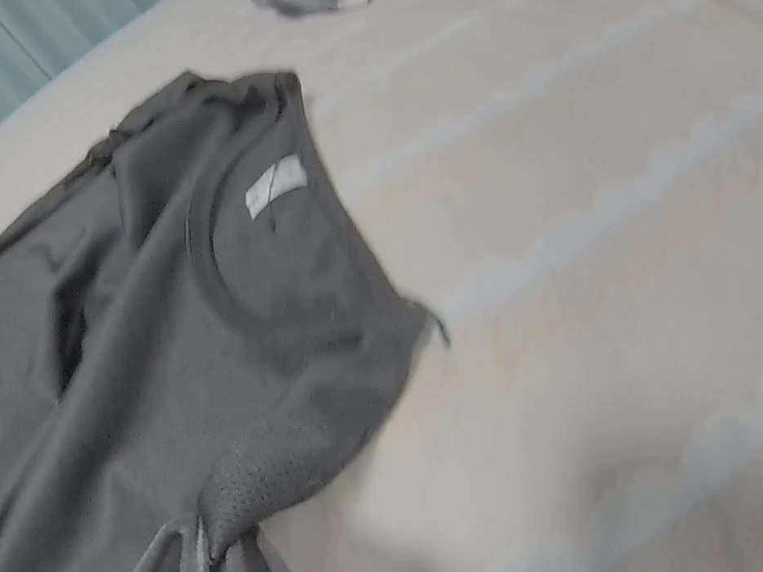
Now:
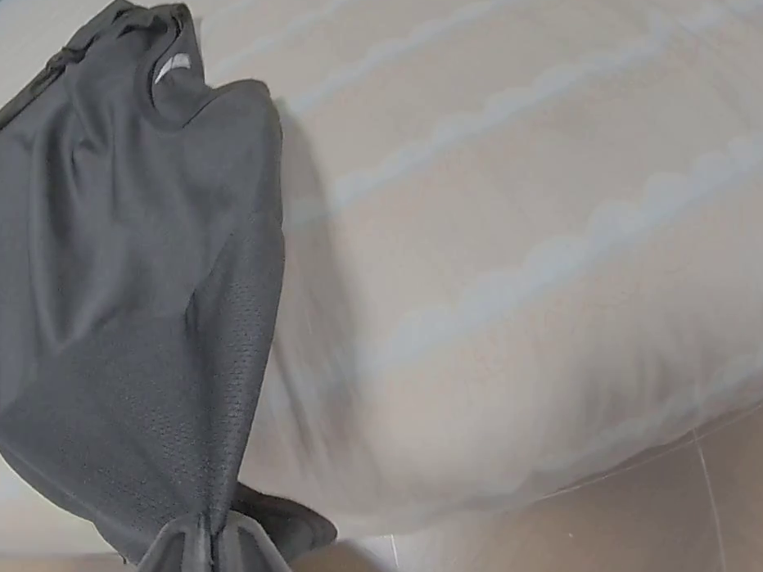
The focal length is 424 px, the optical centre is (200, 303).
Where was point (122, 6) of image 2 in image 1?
[192, 80]
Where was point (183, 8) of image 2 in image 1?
[292, 78]
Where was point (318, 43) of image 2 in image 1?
[550, 138]
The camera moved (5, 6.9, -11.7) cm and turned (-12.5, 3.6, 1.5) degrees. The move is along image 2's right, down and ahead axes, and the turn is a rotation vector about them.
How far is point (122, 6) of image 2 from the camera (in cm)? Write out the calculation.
Match in image 1: (192, 80)
Lens distortion: too large to triangulate
Depth by eye ≈ 36.5 cm
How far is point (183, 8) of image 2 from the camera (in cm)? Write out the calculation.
Match in image 1: (292, 78)
Lens distortion: too large to triangulate
Depth by eye ≈ 31.7 cm
